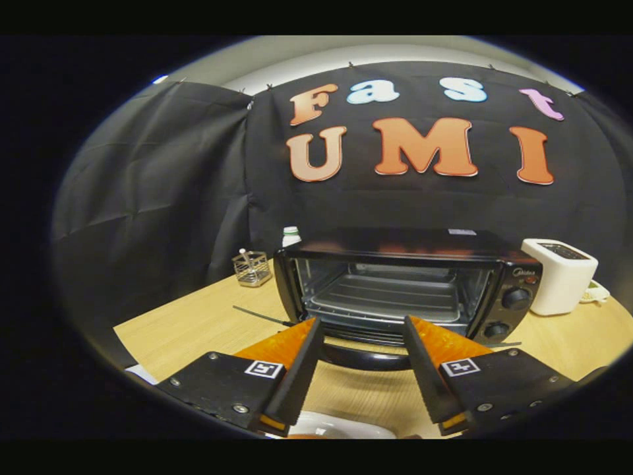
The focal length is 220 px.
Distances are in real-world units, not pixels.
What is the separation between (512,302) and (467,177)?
0.553m

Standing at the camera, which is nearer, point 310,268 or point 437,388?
point 437,388

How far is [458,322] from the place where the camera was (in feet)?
0.816

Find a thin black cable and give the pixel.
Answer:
(259, 315)

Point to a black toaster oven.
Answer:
(397, 250)

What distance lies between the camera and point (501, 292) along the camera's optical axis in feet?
0.584

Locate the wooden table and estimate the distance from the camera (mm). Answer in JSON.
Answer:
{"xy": [200, 329], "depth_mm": 401}

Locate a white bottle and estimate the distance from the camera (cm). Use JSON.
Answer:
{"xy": [291, 235], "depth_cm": 61.5}

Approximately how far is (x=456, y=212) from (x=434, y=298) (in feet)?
1.385

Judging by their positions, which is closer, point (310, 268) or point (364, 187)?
point (310, 268)

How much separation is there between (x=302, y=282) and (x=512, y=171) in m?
0.730

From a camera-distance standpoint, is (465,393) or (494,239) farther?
(494,239)

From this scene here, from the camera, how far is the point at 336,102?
27.75 inches

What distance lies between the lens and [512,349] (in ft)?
0.187

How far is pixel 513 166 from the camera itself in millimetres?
438

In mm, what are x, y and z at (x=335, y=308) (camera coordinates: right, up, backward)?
(30, -145, -365)

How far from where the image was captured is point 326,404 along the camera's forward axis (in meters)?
0.197

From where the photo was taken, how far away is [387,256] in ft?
0.836

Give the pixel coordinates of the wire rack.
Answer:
(390, 297)

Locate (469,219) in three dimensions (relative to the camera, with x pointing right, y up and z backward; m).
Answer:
(0.499, 0.077, -0.584)

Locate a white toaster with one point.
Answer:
[559, 274]

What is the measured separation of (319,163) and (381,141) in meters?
0.273

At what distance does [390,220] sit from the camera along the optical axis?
0.745 metres
